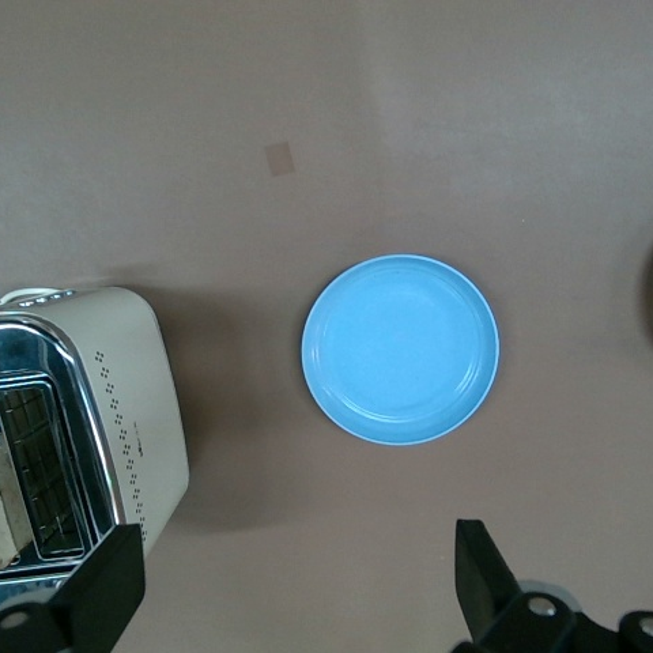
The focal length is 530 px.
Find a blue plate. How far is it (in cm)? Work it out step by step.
Location: (400, 339)
Endpoints: (302, 349), (498, 349)
Size in the image = 498 - 302 = 196 px
Physical size ≈ 19.8 cm
Depth = focal length · physical size / size in the image = 530 · 19.8 / 196 = 53.5 cm
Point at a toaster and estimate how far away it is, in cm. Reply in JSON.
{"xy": [61, 374], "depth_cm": 37.9}
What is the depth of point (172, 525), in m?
0.605
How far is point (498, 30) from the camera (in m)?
0.492
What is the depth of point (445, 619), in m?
0.623
